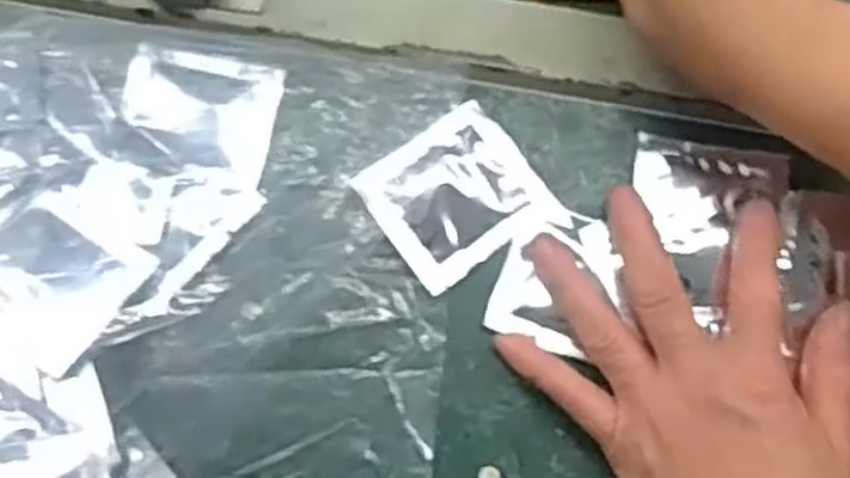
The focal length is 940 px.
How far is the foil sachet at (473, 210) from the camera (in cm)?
42.7
